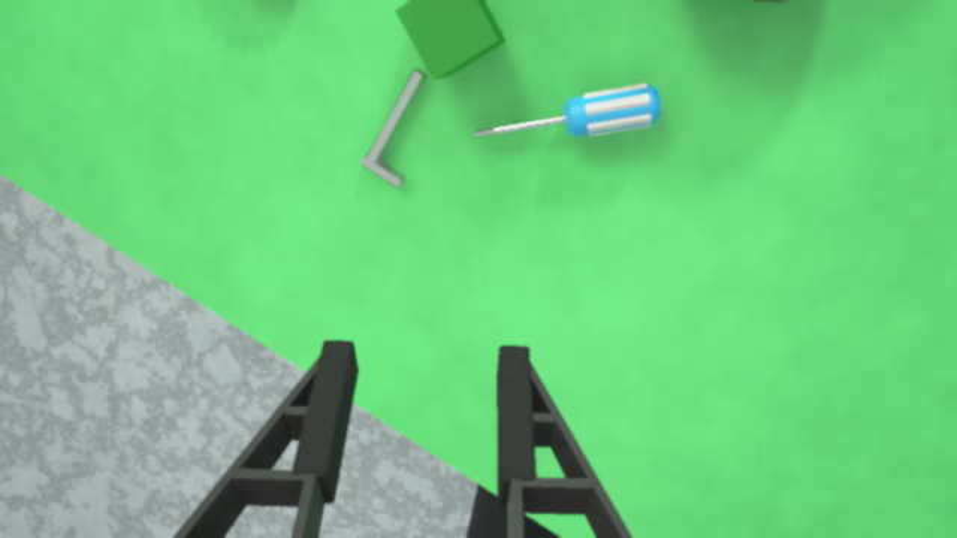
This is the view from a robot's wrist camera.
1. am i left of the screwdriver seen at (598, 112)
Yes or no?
yes
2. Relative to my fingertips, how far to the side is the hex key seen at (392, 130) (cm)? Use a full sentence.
Measured sideways from the fingers, the position of the hex key seen at (392, 130) is 3.5 cm left.
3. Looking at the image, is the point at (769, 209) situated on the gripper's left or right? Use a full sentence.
To line up with the point at (769, 209), the gripper must shift right.
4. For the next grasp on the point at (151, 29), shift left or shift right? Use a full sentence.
The side of the gripper that the point at (151, 29) is on is the left.
